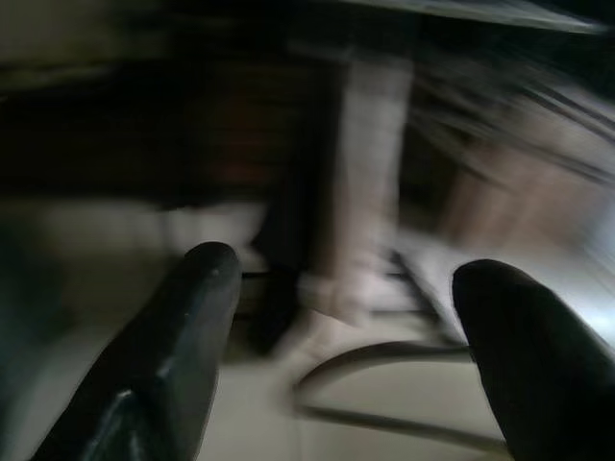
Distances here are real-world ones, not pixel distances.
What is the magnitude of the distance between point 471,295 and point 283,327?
0.732 metres

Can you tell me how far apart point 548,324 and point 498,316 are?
0.012 m

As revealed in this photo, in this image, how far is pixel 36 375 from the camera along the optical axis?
0.837 metres

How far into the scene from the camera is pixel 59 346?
90.1 cm

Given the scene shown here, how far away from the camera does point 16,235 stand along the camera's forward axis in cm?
83.5

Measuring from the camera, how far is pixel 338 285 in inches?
24.77

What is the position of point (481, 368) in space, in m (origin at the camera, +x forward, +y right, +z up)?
(0.087, 0.039, -0.031)

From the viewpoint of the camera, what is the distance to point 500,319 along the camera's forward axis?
8.0cm

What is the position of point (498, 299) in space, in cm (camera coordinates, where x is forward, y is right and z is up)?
(8.4, 4.1, -1.5)

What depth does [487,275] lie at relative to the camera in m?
0.093

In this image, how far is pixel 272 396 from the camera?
0.852m

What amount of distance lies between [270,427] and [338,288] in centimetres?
38.7

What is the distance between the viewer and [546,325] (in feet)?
0.228

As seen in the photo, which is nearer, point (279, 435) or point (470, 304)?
point (470, 304)

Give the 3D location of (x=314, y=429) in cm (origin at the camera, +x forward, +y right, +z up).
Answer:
(81.2, 1.0, -41.7)

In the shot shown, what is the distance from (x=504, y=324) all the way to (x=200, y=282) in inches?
2.49

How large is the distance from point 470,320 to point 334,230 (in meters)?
0.469

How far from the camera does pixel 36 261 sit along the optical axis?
852mm

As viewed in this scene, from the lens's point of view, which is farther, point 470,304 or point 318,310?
point 318,310

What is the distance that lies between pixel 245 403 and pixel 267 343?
0.139 m
